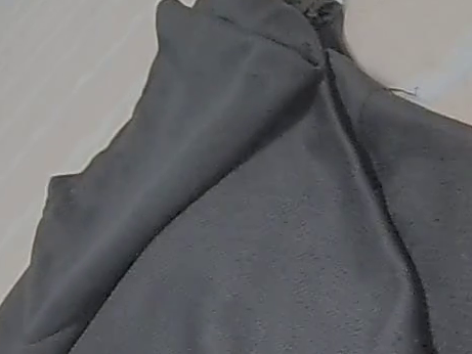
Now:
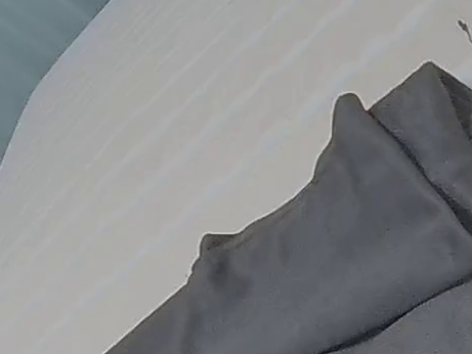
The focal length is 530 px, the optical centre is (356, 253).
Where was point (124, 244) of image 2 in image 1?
out of view
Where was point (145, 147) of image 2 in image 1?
[17, 118]
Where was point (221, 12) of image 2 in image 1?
out of view
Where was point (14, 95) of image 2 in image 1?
out of view
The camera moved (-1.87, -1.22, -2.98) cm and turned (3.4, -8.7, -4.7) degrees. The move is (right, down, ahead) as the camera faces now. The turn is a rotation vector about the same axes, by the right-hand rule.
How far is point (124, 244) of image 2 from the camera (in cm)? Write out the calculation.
Same point in image 1: out of view, so can't triangulate
Depth ~ 41.3 cm
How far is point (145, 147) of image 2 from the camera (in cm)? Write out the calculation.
Same point in image 1: (17, 118)
Lens distortion: too large to triangulate
Depth ~ 48.0 cm
